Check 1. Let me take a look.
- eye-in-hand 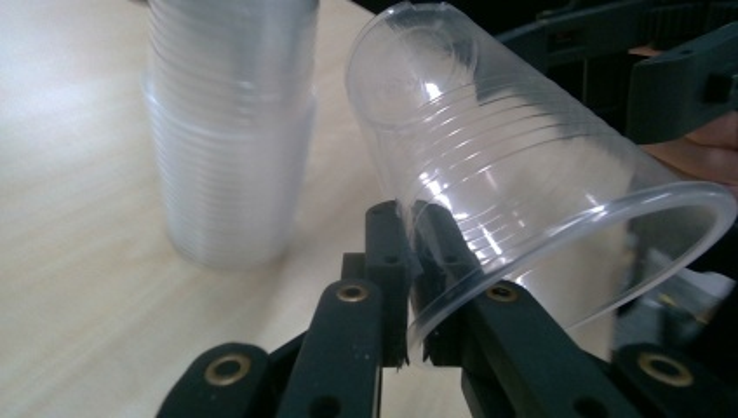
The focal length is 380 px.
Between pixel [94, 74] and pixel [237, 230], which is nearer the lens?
pixel [237, 230]
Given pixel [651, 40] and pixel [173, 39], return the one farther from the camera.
pixel [651, 40]
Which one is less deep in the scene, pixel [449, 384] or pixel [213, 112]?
pixel [213, 112]
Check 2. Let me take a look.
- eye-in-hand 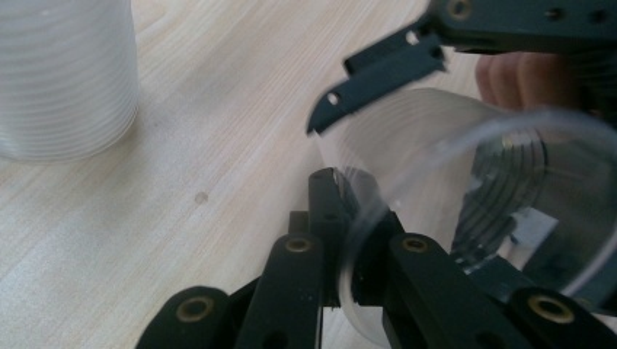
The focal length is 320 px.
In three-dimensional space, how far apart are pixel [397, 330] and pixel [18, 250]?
roughly 14.2 cm
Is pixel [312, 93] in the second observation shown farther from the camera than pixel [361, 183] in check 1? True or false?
false
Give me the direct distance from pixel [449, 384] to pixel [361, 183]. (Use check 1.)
roughly 14.9 cm
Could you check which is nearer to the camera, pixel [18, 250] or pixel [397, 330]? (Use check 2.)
pixel [397, 330]
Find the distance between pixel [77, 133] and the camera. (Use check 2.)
roughly 12.3 cm
